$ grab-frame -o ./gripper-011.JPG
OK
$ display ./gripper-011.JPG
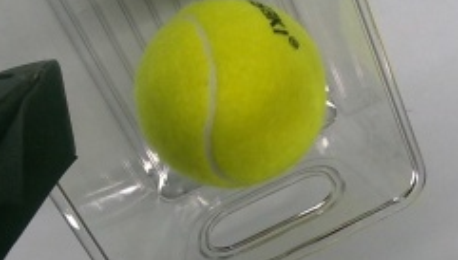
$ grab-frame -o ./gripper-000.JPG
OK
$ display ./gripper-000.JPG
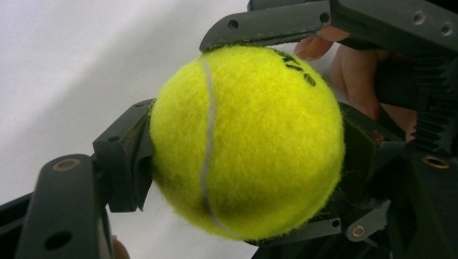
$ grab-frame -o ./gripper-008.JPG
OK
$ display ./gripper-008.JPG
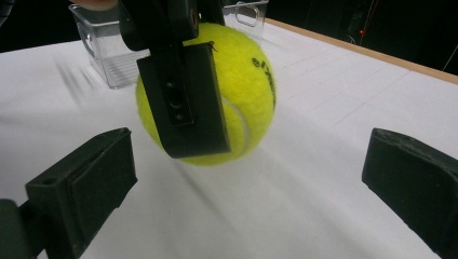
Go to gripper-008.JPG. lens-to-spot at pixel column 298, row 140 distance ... 215 mm
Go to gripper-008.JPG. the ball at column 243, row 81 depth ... 90 mm
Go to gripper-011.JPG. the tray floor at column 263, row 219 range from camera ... 208 mm
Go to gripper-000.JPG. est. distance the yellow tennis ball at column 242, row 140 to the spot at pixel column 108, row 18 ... 121 mm
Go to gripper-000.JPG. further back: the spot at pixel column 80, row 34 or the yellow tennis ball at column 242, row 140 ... the spot at pixel column 80, row 34
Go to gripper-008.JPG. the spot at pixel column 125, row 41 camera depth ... 68 mm
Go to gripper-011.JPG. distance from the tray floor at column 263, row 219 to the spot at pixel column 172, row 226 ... 45 mm
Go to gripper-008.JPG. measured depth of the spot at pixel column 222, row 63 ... 89 mm
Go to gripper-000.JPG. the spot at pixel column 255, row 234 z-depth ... 73 mm
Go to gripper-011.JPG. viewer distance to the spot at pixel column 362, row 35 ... 182 mm
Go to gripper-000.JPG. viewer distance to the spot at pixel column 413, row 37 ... 86 mm
